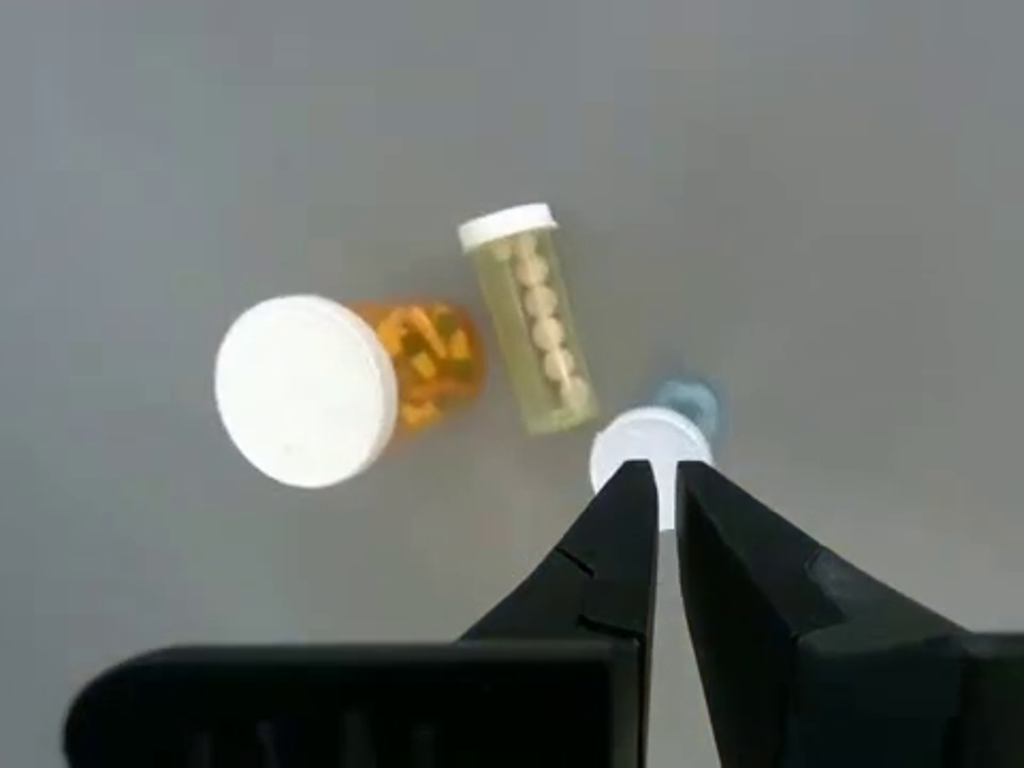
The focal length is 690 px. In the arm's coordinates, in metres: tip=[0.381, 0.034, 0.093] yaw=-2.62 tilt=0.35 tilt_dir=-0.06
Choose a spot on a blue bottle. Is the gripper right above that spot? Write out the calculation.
Blue bottle: at (658, 436)
Where the gripper would land: (745, 393)
Offset right in the image ~ -0.015 m
Offset up in the image ~ -0.003 m
Image right, in the arm's axes = (cos(yaw), sin(yaw)) = (cos(-2.62), sin(-2.62)) = (-0.867, -0.498)
Image up, in the arm's axes = (-sin(yaw), cos(yaw)) = (0.498, -0.867)
Move = offset right * image right + offset up * image up = -0.015 * (-0.867, -0.498) + (-0.003) * (0.498, -0.867) = (0.012, 0.010) m
Target = tip + move = (0.381, 0.034) + (0.012, 0.010) = (0.393, 0.044) m
Length of the move = sqrt(0.012**2 + 0.010**2) = 0.016 m
Lined up (within 0.02 m)? 0.016 < 0.02, so yes
